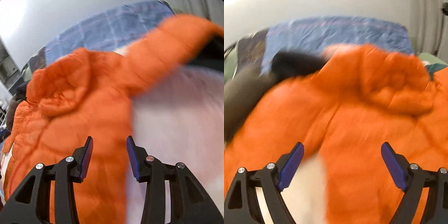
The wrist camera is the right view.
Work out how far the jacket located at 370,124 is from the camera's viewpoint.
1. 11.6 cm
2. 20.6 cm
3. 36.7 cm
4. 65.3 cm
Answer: 2.
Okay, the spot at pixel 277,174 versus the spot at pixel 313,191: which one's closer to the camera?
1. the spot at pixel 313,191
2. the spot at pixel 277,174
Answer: 2.
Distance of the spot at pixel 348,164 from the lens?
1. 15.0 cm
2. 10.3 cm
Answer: 1.
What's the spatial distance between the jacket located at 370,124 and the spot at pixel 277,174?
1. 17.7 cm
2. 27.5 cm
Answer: 1.
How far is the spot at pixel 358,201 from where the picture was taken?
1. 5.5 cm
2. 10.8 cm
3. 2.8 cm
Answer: 2.
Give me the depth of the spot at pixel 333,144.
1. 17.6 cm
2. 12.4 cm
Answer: 1.
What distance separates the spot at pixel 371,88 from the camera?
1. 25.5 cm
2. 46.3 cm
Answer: 1.
